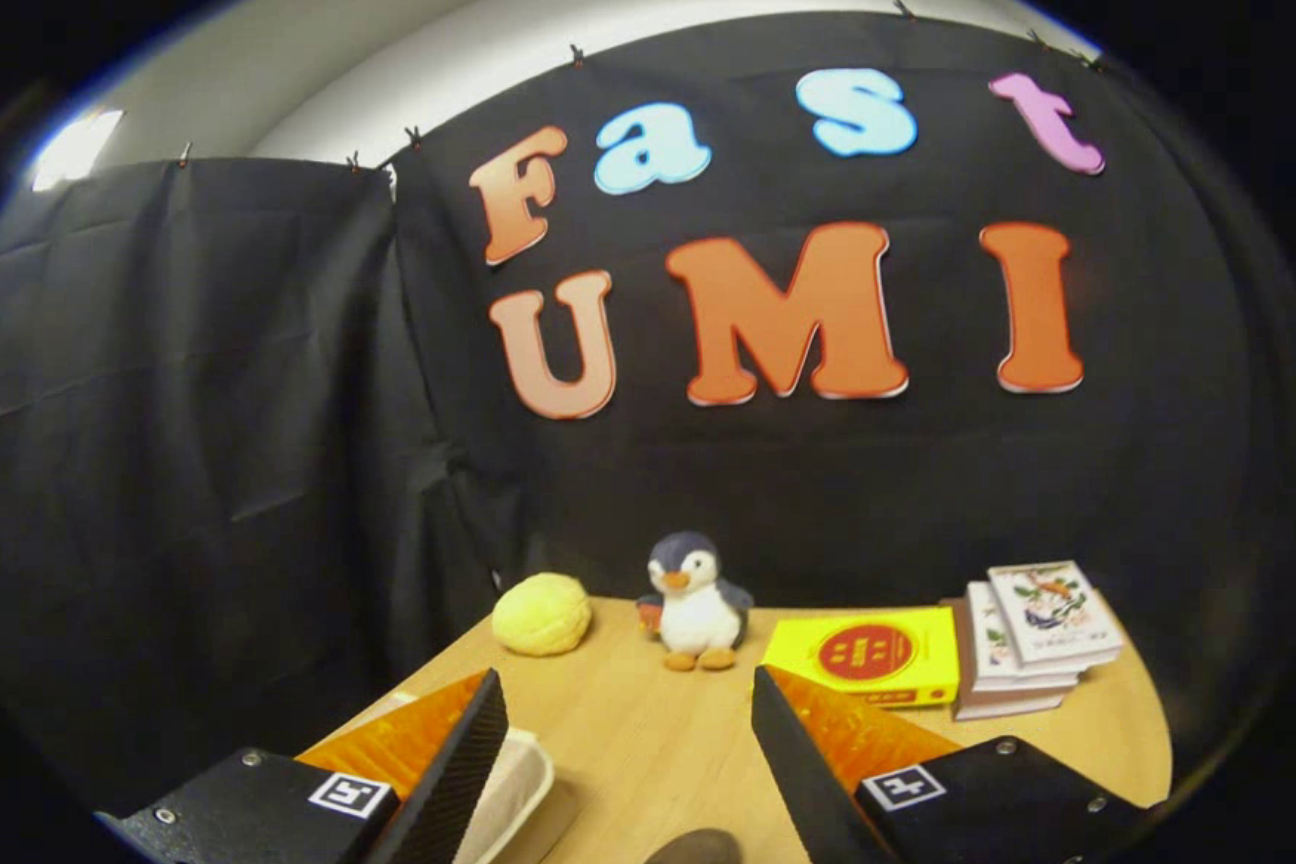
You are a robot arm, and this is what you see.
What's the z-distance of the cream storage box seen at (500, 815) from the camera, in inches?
11.7 inches
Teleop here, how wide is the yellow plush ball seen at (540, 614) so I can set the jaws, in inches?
6.6 inches
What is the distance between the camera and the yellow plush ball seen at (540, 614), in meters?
0.731 meters
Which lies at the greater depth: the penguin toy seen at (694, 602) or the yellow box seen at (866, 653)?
the penguin toy
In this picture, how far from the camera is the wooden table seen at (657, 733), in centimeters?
54.3 centimeters
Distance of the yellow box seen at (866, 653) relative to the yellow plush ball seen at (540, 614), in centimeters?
48.7 centimeters
